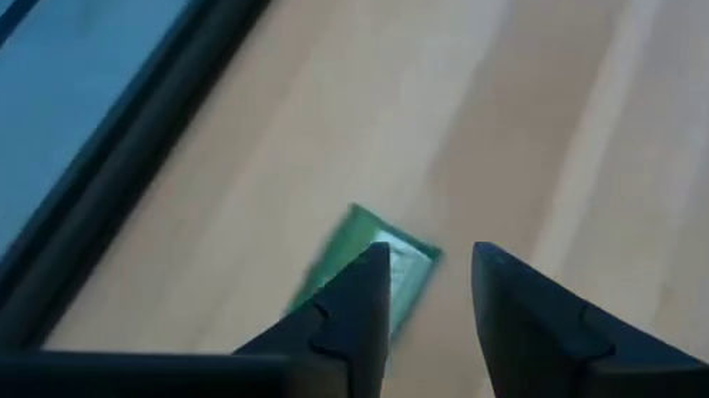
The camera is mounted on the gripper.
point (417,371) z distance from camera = 0.16 metres
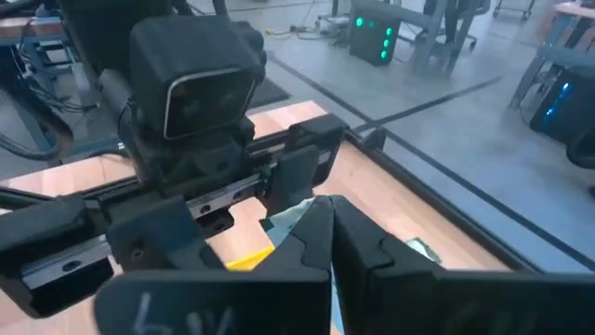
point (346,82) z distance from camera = 3.10 metres
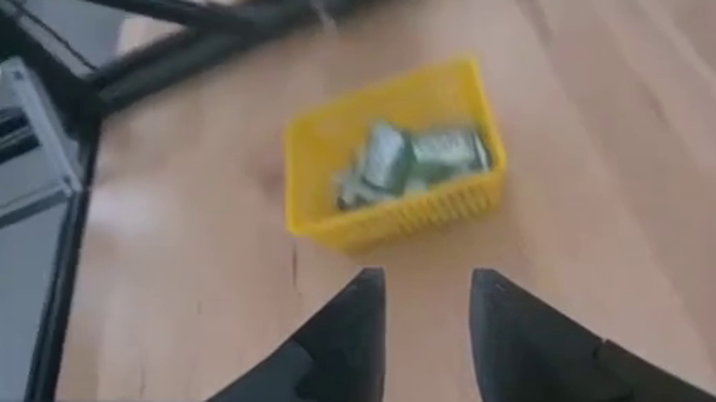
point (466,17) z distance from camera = 0.52 metres
